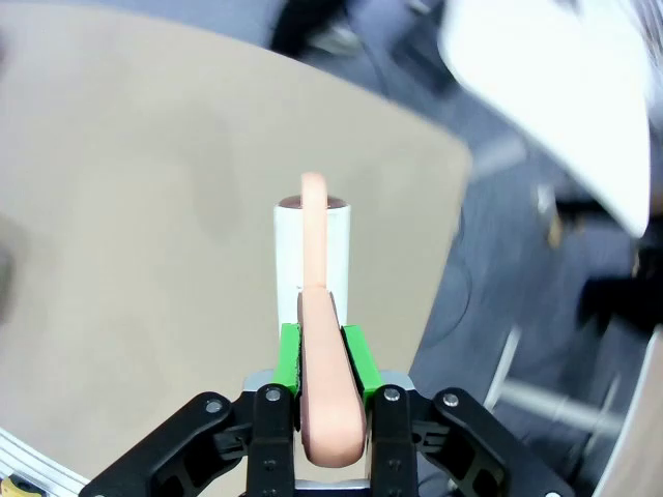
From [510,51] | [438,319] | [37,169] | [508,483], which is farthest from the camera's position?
[438,319]

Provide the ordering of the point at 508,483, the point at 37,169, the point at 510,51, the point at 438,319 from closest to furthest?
the point at 508,483
the point at 37,169
the point at 510,51
the point at 438,319

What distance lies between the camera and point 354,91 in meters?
0.466

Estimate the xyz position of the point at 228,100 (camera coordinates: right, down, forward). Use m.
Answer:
(-0.127, -0.188, 0.423)

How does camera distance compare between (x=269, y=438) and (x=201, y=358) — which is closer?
(x=269, y=438)

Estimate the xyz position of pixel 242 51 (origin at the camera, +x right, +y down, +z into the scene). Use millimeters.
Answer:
(-117, -266, 433)

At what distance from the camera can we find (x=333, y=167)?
447mm

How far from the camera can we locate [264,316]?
414 millimetres

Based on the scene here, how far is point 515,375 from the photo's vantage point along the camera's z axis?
1.458m

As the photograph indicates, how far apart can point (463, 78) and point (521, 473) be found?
59.4 centimetres

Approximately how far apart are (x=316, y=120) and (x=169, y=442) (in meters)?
0.424

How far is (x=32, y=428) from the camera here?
0.324m

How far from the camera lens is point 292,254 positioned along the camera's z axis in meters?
0.195

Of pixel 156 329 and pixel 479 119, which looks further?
pixel 479 119

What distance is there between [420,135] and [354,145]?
0.098m

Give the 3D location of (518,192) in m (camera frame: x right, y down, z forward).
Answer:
(0.841, -0.282, 1.539)

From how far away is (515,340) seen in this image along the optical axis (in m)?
1.465

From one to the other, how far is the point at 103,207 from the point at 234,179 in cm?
16.1

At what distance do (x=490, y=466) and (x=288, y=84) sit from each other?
0.463 meters

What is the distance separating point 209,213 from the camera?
0.408 metres

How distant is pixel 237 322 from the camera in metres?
0.406

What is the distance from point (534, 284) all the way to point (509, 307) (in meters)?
0.184
